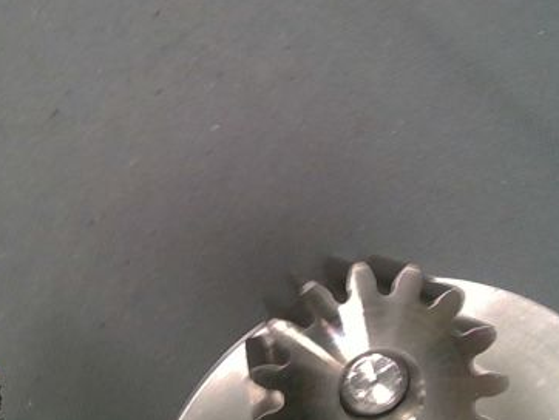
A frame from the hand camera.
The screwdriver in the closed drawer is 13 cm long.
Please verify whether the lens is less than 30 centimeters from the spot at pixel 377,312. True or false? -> True.
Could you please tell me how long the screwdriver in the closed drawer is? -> 13 cm
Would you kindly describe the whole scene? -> A silvery toothed gear with a shiny round pin at its centre sits on top of a smooth, rounded metal piece at the bottom right. Both are partly cut off by the edge of the photo. The rest of the view is a plain, dull grey surface with a few small specks.
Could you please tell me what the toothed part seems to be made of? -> Shiny metal
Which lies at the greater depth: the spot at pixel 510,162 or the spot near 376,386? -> spot at pixel 510,162
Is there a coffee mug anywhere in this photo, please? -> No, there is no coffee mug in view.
